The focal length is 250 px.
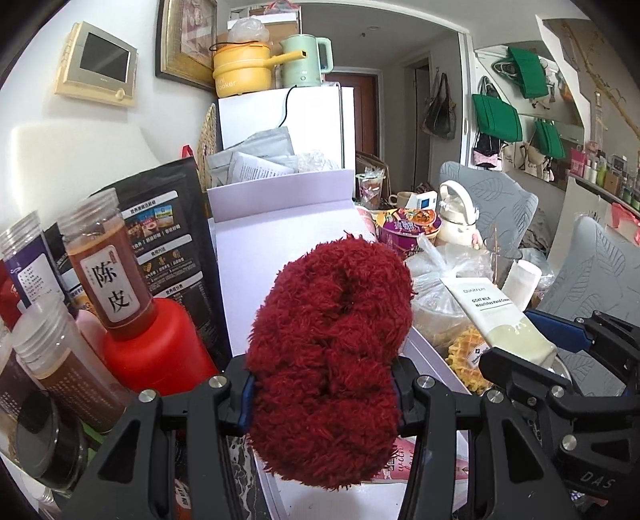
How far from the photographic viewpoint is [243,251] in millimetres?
318

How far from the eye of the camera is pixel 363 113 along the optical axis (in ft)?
10.266

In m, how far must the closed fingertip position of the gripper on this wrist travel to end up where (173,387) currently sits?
0.149

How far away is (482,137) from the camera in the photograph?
1342mm

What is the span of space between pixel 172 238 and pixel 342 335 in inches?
9.67

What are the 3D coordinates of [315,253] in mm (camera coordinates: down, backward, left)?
(-7, -101, 1)

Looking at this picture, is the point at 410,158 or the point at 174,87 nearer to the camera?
the point at 174,87

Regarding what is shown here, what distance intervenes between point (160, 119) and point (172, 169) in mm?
435

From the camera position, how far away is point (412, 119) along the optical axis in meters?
2.451

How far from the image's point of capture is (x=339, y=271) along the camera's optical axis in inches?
3.63

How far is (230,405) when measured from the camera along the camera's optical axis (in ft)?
0.221

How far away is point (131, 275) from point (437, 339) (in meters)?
0.347

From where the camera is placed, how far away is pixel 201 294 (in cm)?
27.9

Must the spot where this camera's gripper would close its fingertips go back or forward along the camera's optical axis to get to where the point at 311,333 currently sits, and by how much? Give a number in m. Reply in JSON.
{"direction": "back", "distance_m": 0.053}

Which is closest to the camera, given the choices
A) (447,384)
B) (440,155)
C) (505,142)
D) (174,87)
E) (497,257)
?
(447,384)

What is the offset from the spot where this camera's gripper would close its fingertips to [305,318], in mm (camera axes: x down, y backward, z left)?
(-18, 48, 4)

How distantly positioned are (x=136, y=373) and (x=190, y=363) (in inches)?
2.08

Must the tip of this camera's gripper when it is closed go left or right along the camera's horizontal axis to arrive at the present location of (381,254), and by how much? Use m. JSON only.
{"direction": "right", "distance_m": 0.025}

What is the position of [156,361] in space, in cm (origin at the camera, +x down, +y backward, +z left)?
(7.3, -15.6, 13.0)

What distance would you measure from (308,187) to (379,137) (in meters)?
3.561

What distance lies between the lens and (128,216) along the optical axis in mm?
201

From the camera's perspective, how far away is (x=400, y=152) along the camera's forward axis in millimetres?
2934

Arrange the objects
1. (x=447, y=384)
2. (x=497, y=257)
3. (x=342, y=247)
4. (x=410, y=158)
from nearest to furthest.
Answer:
(x=342, y=247) < (x=447, y=384) < (x=497, y=257) < (x=410, y=158)

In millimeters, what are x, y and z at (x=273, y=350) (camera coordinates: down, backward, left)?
(27, -79, 15)

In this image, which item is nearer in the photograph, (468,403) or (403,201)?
(468,403)

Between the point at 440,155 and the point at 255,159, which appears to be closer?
the point at 255,159

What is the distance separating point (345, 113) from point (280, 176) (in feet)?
2.172
